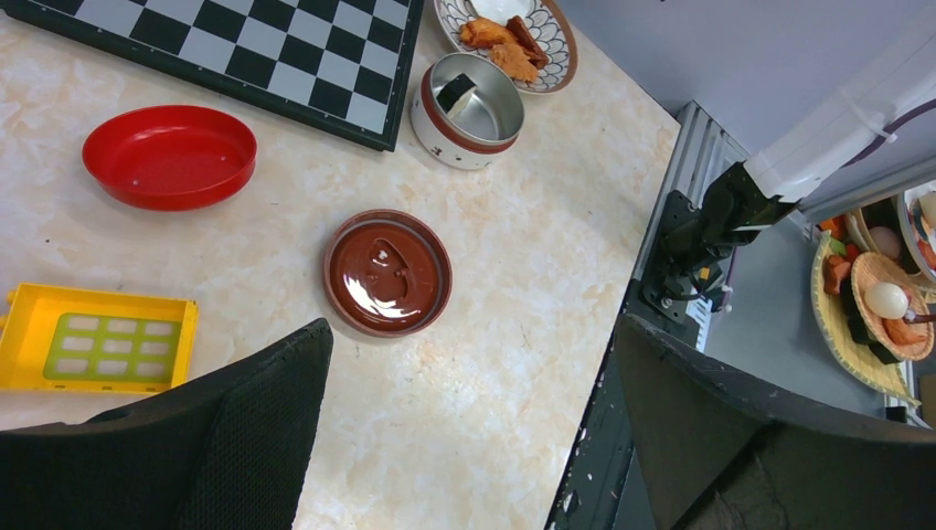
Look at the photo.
Straight-line range from the fingertips to the lid near (387,269): 29.5 cm.
Straight-line range from the fingertips to the chessboard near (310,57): 40.5 cm.
Straight-line range from the fingertips to the red bowl near (167,155): 34.9 cm.
